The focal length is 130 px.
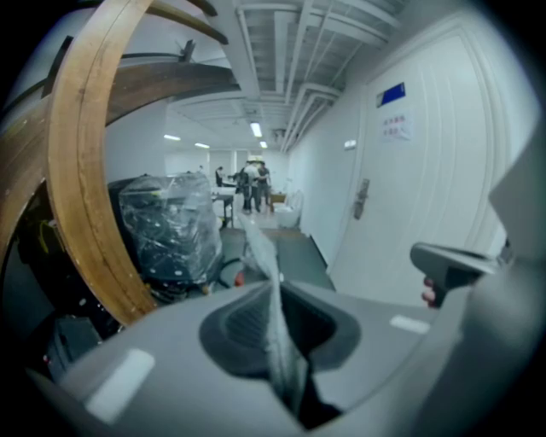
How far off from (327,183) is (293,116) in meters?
1.55

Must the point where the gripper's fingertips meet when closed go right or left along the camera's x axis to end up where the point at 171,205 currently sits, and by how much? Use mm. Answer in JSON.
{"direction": "left", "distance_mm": 605}

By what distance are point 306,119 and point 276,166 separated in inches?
91.74

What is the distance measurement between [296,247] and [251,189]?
2.42 meters

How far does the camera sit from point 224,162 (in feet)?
13.68

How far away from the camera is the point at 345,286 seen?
1.02 meters

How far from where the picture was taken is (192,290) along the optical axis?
104.5 cm

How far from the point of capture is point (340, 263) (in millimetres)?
1163

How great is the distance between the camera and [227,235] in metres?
2.11

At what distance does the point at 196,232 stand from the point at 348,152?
1.57 meters

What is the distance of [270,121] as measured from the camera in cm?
309.7

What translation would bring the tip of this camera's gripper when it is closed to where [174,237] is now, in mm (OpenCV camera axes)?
(-639, 62, 590)

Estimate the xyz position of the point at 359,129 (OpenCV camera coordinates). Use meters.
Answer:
(0.749, -0.789, 0.861)

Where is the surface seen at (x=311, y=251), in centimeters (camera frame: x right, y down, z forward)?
(59.8, 49.6, 193.6)

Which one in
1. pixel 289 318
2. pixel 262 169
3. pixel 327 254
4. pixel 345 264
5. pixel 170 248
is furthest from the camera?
pixel 262 169

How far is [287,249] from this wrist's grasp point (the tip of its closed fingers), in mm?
1890

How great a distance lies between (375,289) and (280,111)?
3494 millimetres

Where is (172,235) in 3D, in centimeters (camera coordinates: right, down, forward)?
(-63.6, 9.8, 69.0)

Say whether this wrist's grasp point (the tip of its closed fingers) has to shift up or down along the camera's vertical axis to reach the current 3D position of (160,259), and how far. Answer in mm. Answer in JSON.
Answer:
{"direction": "down", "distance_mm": 221}

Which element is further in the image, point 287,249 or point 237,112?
point 237,112

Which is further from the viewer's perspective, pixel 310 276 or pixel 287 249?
pixel 287 249

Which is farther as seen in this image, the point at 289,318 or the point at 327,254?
the point at 327,254

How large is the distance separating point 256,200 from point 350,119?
322.4 centimetres

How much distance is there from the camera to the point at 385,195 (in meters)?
0.68

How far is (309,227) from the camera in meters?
2.43

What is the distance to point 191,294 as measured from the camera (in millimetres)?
1011

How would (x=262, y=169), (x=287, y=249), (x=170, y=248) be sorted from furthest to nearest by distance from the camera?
(x=262, y=169) → (x=287, y=249) → (x=170, y=248)
